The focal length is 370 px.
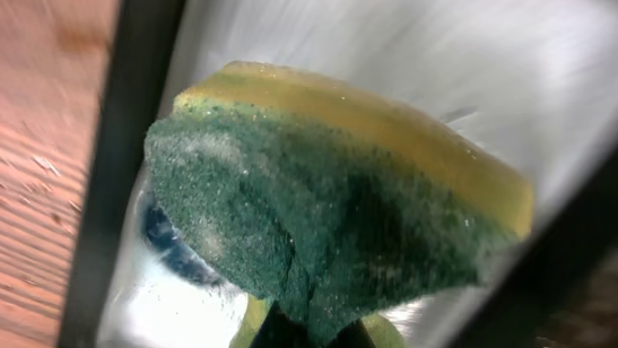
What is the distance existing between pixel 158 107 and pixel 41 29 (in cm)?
5.1

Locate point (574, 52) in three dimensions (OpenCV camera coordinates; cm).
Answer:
(10.5, -4.8, 14.3)

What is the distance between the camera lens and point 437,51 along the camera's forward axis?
14.2 centimetres

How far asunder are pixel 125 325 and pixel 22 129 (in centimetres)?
11.3

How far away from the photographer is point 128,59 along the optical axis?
147mm

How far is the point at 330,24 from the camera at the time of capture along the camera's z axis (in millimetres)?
139

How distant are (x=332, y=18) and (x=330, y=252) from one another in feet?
0.313

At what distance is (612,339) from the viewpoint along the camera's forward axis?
0.204 meters

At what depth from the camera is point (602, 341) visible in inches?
8.04

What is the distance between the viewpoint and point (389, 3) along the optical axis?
136 mm

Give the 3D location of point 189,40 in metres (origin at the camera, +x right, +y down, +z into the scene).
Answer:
(-0.046, -0.052, 0.144)

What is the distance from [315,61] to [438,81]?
50mm

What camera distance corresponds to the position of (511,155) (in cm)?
16.0

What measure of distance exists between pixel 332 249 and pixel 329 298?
0.010 metres

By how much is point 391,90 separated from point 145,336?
0.604ft

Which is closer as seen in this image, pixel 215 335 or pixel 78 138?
pixel 78 138

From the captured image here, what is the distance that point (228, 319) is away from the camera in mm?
197

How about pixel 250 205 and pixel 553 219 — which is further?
pixel 553 219

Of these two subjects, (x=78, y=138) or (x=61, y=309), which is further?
(x=61, y=309)

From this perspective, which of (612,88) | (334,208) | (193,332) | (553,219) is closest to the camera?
(334,208)

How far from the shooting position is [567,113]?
152 millimetres

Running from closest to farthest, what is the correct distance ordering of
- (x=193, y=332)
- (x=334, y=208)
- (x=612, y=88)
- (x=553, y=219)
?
(x=334, y=208)
(x=612, y=88)
(x=553, y=219)
(x=193, y=332)

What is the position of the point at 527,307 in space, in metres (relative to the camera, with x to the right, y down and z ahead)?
(0.119, 0.073, 0.195)
